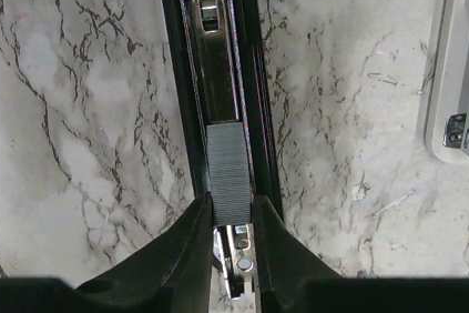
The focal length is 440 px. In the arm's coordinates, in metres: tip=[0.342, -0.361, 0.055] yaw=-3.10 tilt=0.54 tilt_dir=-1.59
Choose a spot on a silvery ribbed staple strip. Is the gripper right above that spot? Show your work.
Silvery ribbed staple strip: pixel (228, 167)
Spot straight below the gripper: (233, 205)
Error right in the picture ≈ -0.001 m
Error up in the picture ≈ 0.015 m
Picture right, in the arm's axes = (cos(yaw), sin(yaw)) = (cos(-3.10), sin(-3.10)) = (-0.999, -0.042)
Picture up, in the arm's axes = (-sin(yaw), cos(yaw)) = (0.042, -0.999)
Move = error right × picture right + error up × picture up = -0.001 × (-0.999, -0.042) + 0.015 × (0.042, -0.999) = (0.002, -0.015) m
New position = tip + move = (0.342, -0.361) + (0.002, -0.015) = (0.344, -0.376) m
Distance to move = √(0.002² + (-0.015)²) = 0.015 m
Lined up (within 0.02 m)? 0.015 < 0.02, so yes
